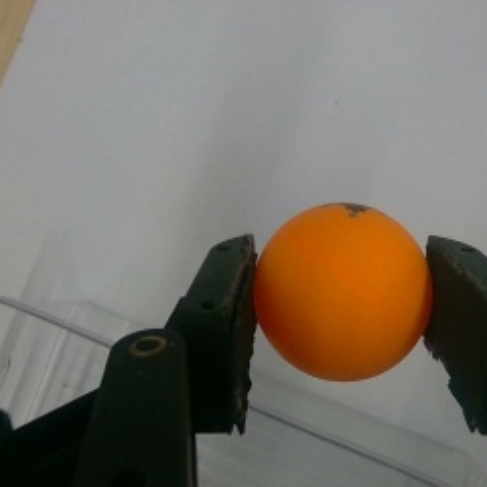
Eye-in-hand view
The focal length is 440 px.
For a two-finger grasp, how wide is the orange ball at (341, 276)? (Unit: inches) Tell me briefly.
The physical width of the orange ball at (341, 276) comes out to 1.3 inches.

